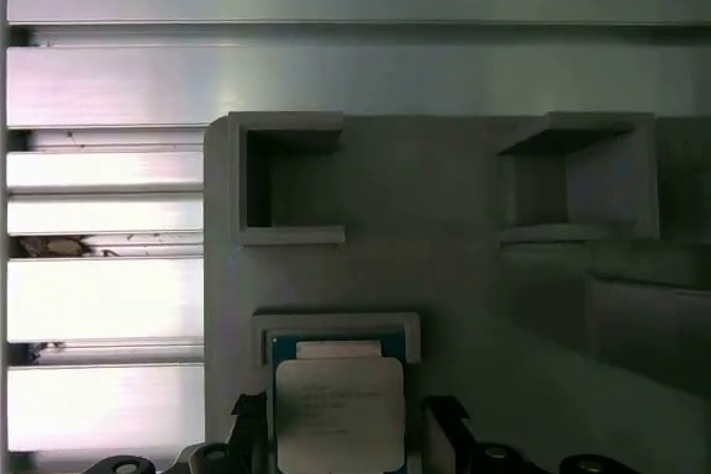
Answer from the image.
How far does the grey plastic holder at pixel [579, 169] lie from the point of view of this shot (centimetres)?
Close to 17.2cm.
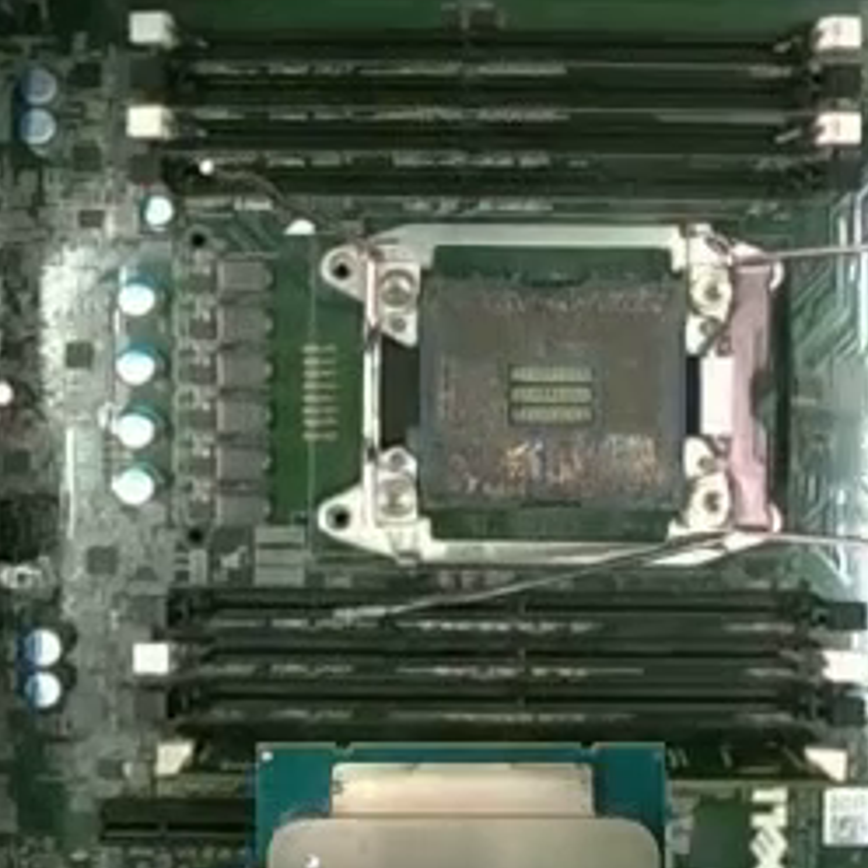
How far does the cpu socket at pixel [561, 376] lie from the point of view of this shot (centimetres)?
Close to 31.0cm.
